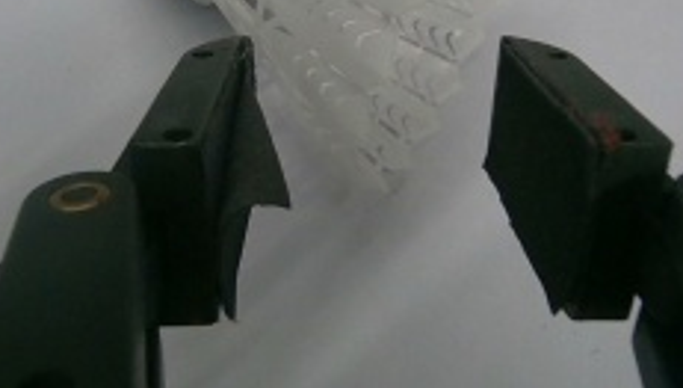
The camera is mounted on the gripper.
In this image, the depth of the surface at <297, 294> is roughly 15 centimetres.
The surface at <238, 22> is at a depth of 13 centimetres.
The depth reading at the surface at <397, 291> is 15 centimetres.
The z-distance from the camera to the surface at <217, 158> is 9 centimetres.
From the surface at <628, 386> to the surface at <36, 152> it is 15 centimetres.
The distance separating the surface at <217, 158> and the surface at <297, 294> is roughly 7 centimetres.
